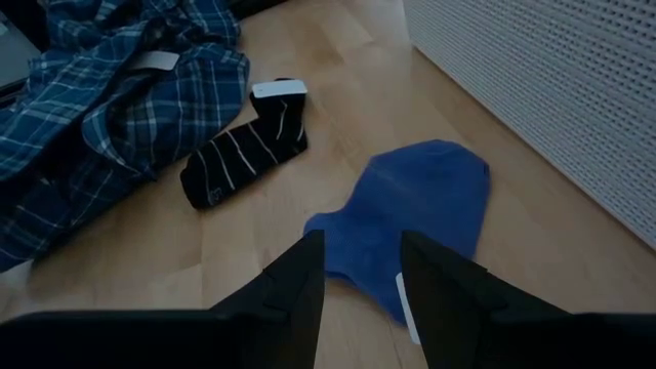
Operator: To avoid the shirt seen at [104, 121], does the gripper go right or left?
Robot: right
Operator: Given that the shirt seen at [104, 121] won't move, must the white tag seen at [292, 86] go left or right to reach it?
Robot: left
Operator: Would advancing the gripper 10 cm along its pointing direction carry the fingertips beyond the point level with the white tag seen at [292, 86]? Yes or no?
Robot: No
